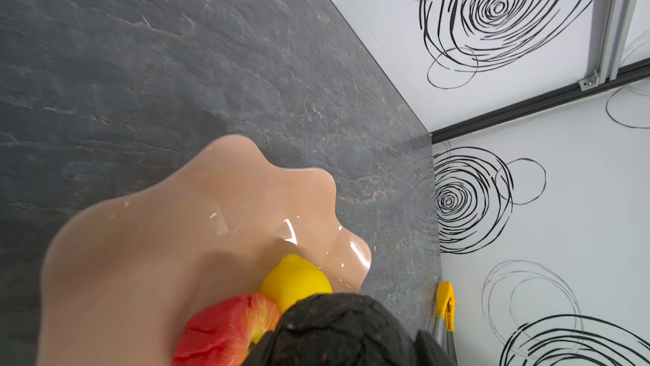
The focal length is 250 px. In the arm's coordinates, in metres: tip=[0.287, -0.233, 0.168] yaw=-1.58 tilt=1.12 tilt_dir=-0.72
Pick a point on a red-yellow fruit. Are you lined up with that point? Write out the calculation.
Red-yellow fruit: pixel (227, 328)
Going straight down, the gripper lands at: (178, 315)
Error right in the image: about 0.007 m
Error up in the image: about -0.005 m
Image right, in the arm's axes = (cos(yaw), sin(yaw)) = (cos(-1.58), sin(-1.58)) = (-0.009, -1.000)
Image up, in the arm's axes = (-sin(yaw), cos(yaw)) = (1.000, -0.009)
Move = error right * image right + error up * image up = 0.007 * (-0.009, -1.000) + (-0.005) * (1.000, -0.009) = (-0.005, -0.007) m
Target = tip + move = (0.287, -0.233) + (-0.005, -0.007) = (0.282, -0.240) m
Distance to move = sqrt((-0.005)^2 + (-0.007)^2) = 0.009 m
Lined up (within 0.02 m)? 0.009 < 0.02, so yes
